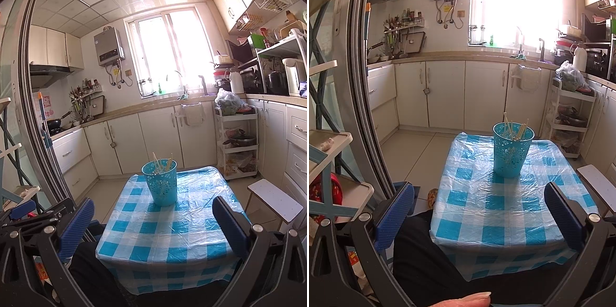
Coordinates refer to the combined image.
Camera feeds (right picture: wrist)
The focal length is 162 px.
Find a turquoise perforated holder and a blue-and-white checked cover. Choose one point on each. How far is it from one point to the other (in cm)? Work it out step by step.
Turquoise perforated holder: pixel (512, 150), depth ~ 47.9 cm
Blue-and-white checked cover: pixel (500, 203), depth ~ 44.5 cm
Gap across the image ~ 15.8 cm
Depth gap = 47.9 - 44.5 = 3.4 cm
Distance = sqrt(gap across the image**2 + depth gap**2) = sqrt(15.8**2 + 3.4**2) = 16.2 cm
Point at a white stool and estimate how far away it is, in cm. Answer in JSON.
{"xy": [601, 187], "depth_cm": 67.7}
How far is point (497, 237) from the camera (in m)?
0.34
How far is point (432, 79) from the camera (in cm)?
136.4
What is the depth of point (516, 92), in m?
1.34
